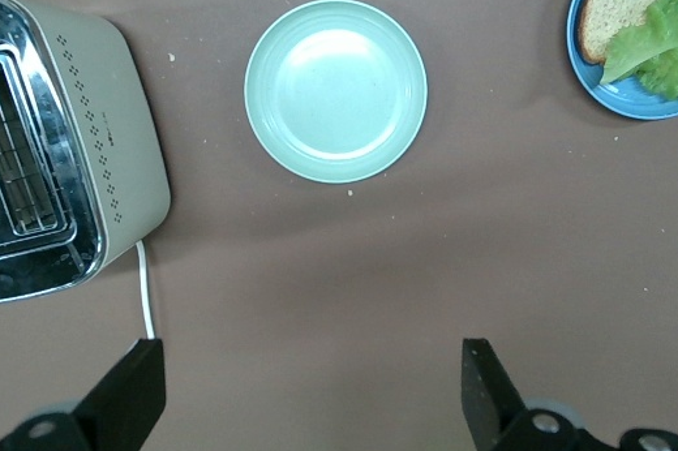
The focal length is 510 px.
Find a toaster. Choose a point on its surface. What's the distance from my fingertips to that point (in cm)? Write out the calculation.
Where the fingertips would meet: pixel (315, 349), depth ≈ 16.4 cm
Toaster: pixel (39, 81), depth ≈ 39.2 cm
Forward = object depth - fingertip depth = 39.2 - 16.4 = 22.8 cm
Right of the fingertips ≈ -23.0 cm
Down from the fingertips ≈ -12.2 cm
Distance = √(forward² + right² + down²) = √(22.8² + (-23.0)² + (-12.2)²) = 34.6 cm
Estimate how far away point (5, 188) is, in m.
0.408
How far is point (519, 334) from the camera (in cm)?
61.9
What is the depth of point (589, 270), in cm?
60.6
